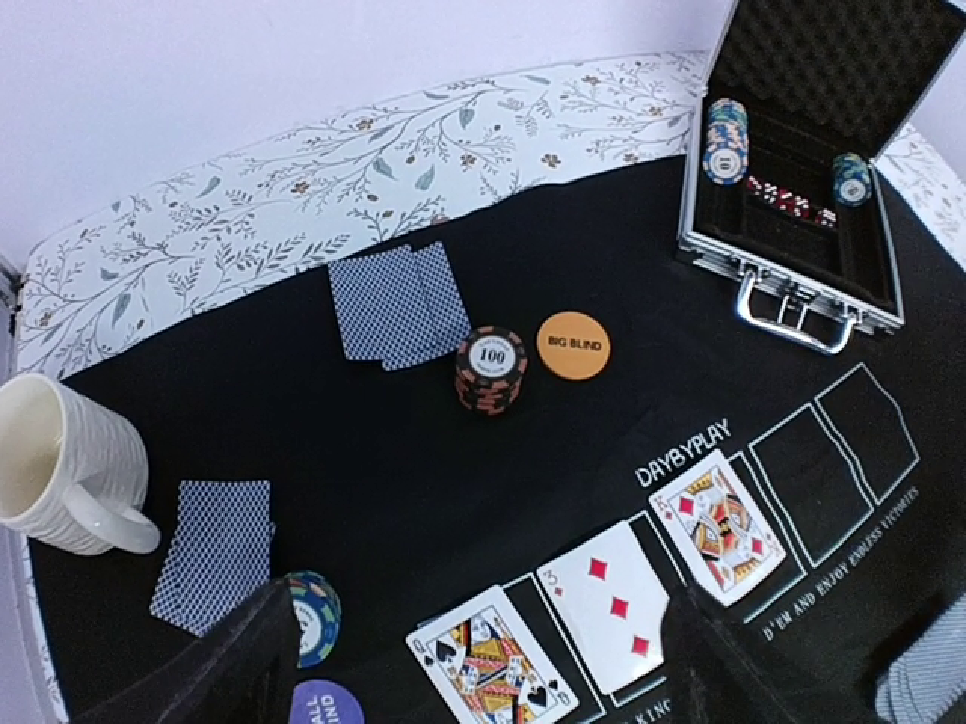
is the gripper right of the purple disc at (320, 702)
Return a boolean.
True
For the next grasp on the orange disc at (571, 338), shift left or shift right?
Right.
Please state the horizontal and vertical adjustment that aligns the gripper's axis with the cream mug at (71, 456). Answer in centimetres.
21.7 centimetres left, then 5.2 centimetres down.
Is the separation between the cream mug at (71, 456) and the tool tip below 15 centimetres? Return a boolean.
False
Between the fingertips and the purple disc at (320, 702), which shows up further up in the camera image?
The fingertips.
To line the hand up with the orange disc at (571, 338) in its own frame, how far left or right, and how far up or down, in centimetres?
5.9 centimetres right, then 4.5 centimetres down.
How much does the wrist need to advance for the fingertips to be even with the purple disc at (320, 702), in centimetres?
About 6.2 centimetres.
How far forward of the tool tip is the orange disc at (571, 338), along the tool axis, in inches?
About 9.5 inches.
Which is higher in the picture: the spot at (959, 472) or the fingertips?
The spot at (959, 472).
